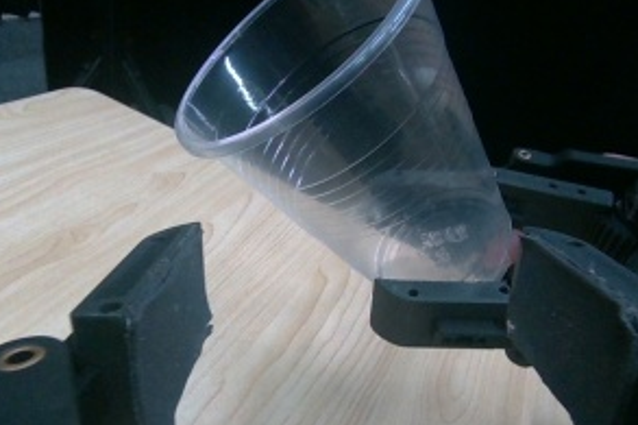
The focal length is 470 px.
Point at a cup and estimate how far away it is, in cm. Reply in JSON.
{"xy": [323, 105], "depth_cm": 9.1}
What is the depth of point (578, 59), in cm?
78.0
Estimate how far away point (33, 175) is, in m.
0.381
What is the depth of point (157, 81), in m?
1.368
